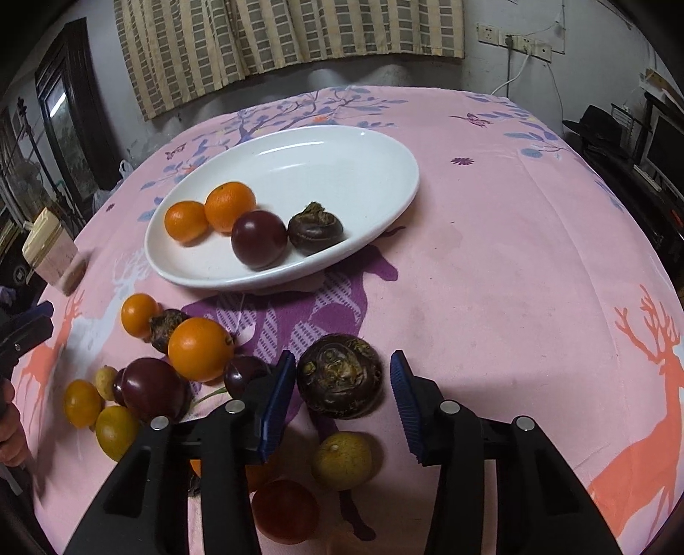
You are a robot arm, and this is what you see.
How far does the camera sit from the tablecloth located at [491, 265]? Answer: 15.6 cm
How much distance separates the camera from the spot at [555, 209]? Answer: 17.7 cm
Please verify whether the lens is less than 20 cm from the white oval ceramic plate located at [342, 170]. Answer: no
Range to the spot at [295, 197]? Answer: 23.1 cm
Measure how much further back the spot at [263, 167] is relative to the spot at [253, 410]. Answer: 20.1 cm
